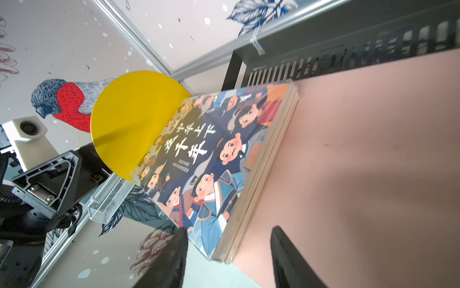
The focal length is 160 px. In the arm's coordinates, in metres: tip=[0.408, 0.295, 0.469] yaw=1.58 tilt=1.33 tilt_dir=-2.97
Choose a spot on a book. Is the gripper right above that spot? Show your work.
Book: at (202, 170)
Spot straight below the gripper: (264, 255)
Error right in the picture: about -0.048 m
Error up in the picture: about 0.076 m
Picture right, in the arm's axes = (cos(yaw), sin(yaw)) = (cos(1.58), sin(1.58)) = (-0.009, 1.000)
Picture up, in the arm's axes = (-sin(yaw), cos(yaw)) = (-1.000, -0.009)
Move = error right * picture right + error up * picture up = -0.048 * (-0.009, 1.000) + 0.076 * (-1.000, -0.009) = (-0.076, -0.049) m
Goal = tip + move = (0.408, 0.295) + (-0.076, -0.049) = (0.332, 0.246) m
Length of the move = sqrt((-0.076)^2 + (-0.049)^2) = 0.090 m
Lined up (within 0.02 m)? 0.090 >= 0.02, so no
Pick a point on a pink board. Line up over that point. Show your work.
Pink board: at (361, 193)
Spot straight below the gripper: (264, 255)
Error right in the picture: about 0.077 m
Error up in the picture: about 0.023 m
Picture right, in the arm's axes = (cos(yaw), sin(yaw)) = (cos(1.58), sin(1.58)) = (-0.009, 1.000)
Picture up, in the arm's axes = (-sin(yaw), cos(yaw)) = (-1.000, -0.009)
Move = error right * picture right + error up * picture up = 0.077 * (-0.009, 1.000) + 0.023 * (-1.000, -0.009) = (-0.024, 0.077) m
Goal = tip + move = (0.408, 0.295) + (-0.024, 0.077) = (0.384, 0.372) m
Length of the move = sqrt((-0.024)^2 + 0.077^2) = 0.081 m
Lined up before the move (within 0.02 m)? 0.081 >= 0.02, so no
